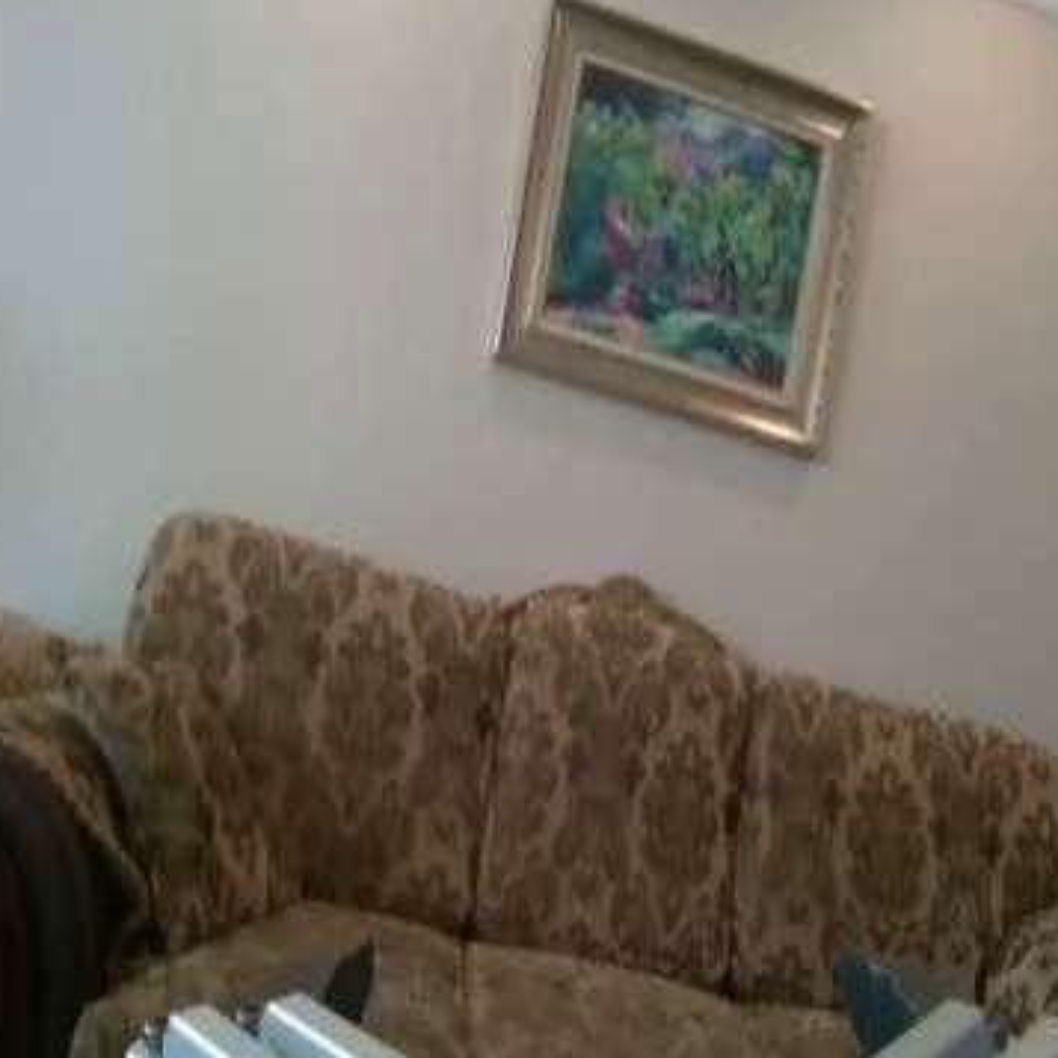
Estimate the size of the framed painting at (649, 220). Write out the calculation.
True size ≈ 77.7 cm
Edge pixels: (524, 199), (845, 253)
Apparent size = √((845 - 524)² + (253 - 199)²) = 326 px
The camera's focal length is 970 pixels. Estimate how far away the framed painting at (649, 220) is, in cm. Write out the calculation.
Depth = focal length × true size / apparent size = 970 × 77.7 / 326 = 231.2 cm
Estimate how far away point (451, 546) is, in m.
2.22
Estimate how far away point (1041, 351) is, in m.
2.39
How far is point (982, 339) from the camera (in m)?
2.37
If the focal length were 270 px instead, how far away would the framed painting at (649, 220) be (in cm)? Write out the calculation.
Depth = focal length × true size / apparent size = 270 × 77.7 / 326 = 64.4 cm
